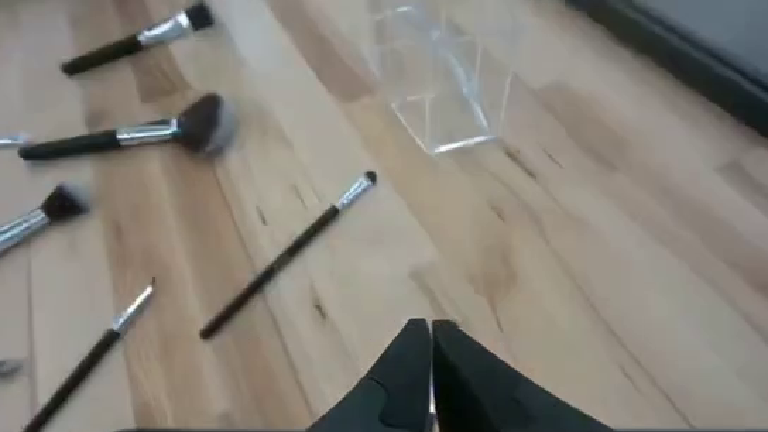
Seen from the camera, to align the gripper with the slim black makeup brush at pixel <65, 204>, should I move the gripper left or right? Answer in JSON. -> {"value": "left"}
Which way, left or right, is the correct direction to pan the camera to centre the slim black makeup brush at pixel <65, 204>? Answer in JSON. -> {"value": "left"}
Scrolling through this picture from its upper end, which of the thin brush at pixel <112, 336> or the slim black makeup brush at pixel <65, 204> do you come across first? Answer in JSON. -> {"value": "the slim black makeup brush"}
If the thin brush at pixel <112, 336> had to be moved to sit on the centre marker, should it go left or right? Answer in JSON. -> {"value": "right"}
